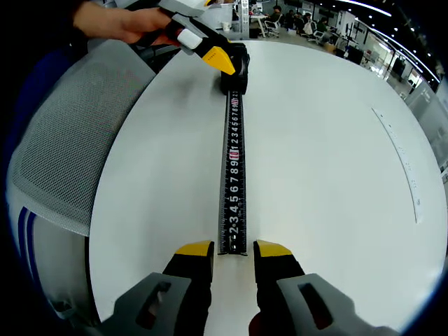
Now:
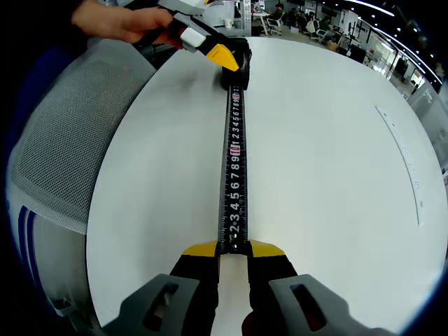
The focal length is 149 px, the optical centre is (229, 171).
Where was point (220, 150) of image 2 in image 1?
[219, 155]
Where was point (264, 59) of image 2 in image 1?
[262, 63]
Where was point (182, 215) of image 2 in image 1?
[183, 218]
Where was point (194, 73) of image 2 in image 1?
[193, 78]
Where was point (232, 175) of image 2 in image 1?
[232, 179]
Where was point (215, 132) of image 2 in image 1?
[215, 137]
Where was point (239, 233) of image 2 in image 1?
[238, 234]
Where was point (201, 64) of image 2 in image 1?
[200, 69]
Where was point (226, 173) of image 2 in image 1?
[225, 178]
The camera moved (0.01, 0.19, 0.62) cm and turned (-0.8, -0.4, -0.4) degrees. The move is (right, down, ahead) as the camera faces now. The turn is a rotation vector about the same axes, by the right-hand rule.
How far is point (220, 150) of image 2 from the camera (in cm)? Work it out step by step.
Same point in image 1: (219, 155)
Lens distortion: small
Corrected for the turn = (219, 155) rotated by (0.8, 0.4, 0.4) degrees = (220, 153)
Disparity in y = 153 - 150 = 3 px, too small to triangulate
Estimated depth: about 17.3 cm
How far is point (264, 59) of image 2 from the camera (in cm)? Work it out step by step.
Same point in image 1: (262, 63)
Lens distortion: too large to triangulate
Estimated depth: about 28.5 cm
